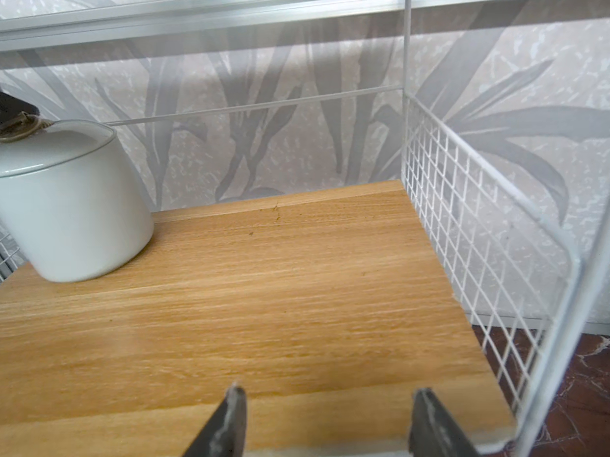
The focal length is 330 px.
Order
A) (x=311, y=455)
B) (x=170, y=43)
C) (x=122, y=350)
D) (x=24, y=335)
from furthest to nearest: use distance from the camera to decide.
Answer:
(x=170, y=43) > (x=24, y=335) > (x=122, y=350) > (x=311, y=455)

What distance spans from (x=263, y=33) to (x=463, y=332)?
0.347m

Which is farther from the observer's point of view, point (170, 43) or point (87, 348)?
point (170, 43)

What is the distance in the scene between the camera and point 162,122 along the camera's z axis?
45.4 cm

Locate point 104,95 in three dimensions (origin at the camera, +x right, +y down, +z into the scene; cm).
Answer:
(-26.5, -16.6, 45.3)

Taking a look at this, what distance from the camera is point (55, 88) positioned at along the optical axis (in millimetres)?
464

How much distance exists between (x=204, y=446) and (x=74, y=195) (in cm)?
19.4

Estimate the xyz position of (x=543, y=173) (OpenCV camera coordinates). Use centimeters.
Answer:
(27.9, -6.0, 36.6)

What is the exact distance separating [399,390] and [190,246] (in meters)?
0.177

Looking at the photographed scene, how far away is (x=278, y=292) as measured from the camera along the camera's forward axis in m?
0.202

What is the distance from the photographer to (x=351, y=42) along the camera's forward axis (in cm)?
34.7

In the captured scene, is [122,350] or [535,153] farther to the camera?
[535,153]

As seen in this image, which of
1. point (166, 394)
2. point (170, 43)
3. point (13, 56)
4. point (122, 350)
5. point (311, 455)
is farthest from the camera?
point (13, 56)

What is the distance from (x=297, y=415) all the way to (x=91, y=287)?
0.175 m

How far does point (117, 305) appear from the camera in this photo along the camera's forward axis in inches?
8.59

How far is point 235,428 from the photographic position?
0.080 m

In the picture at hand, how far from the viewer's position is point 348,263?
0.699 feet

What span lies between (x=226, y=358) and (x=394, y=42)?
12.74 inches

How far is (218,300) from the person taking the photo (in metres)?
0.206

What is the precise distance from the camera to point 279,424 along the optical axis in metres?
0.141

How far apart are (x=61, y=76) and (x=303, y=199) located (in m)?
0.393

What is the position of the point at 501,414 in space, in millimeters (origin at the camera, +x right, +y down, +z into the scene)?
(76, 66, 125)

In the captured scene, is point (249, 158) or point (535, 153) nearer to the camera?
point (535, 153)
